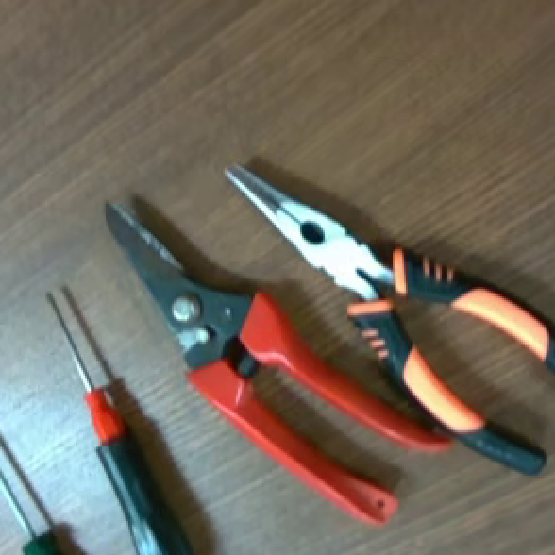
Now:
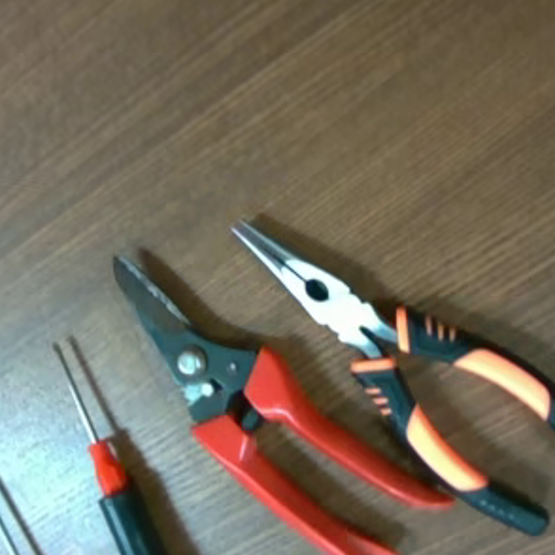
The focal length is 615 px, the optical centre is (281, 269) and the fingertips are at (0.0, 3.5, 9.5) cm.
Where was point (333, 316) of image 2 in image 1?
[329, 259]
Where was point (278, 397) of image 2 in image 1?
[274, 342]
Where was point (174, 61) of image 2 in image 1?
[164, 0]
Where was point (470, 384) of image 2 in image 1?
[469, 326]
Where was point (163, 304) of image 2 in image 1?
[156, 251]
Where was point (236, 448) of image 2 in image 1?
[233, 394]
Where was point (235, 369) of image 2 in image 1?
[229, 314]
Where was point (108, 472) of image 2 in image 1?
[105, 421]
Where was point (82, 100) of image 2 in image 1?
[69, 44]
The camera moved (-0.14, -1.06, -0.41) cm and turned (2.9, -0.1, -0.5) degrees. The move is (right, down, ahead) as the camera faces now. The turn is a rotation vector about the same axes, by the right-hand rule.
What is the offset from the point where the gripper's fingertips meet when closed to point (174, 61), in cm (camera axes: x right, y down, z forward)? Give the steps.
Same point in image 1: (164, 0)
Lens distortion: small
With the camera's turn undone = (164, 0) rotated by (-2.9, 0.1, 0.5) degrees = (170, 35)
Shift in y = 35 - 61 = -26 px
Pixels from centre = 35 - 269 = -234 px
Depth = (focal length * move down - pixels from centre * move ahead) / shift = (615 * (-1.06) - (-234) * (-0.41)) / (-26) = (-651.9 - 95.94) / (-26) = -747.84 / (-26) = 28.8 cm
Right of the camera = (x - centre x) * depth / focal length = (174 - 281) * 28.8 / 615 = -5.0 cm
Down from the camera = (y - centre y) * depth / focal length = (61 - 269) * 28.8 / 615 = -9.7 cm
Offset = (right, down, depth) - fingertips = (-5.0, -9.7, 28.8) - (0.0, 3.5, 9.5) = (-5.0, -13.2, 19.3) cm
If I closed now, would that point be between the fingertips? no
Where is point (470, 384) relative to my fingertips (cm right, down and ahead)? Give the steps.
Same point in image 1: (469, 326)
Lens distortion: small
With the camera's turn undone = (469, 326) rotated by (-2.9, 0.1, 0.5) degrees = (471, 359)
Shift in y = 359 - 384 = -25 px
Pixels from centre = 359 - 269 = 90 px
Depth = (focal length * move down - pixels from centre * move ahead) / shift = (615 * (-1.06) - 90 * (-0.41)) / (-25) = (-651.9 - (-36.9)) / (-25) = -615 / (-25) = 24.6 cm
Right of the camera = (x - centre x) * depth / focal length = (470 - 281) * 24.6 / 615 = 7.6 cm
Down from the camera = (y - centre y) * depth / focal length = (384 - 269) * 24.6 / 615 = 4.6 cm
Offset = (right, down, depth) - fingertips = (7.6, 4.6, 24.6) - (0.0, 3.5, 9.5) = (7.6, 1.1, 15.1) cm
If I closed now, would that point be between the fingertips? no
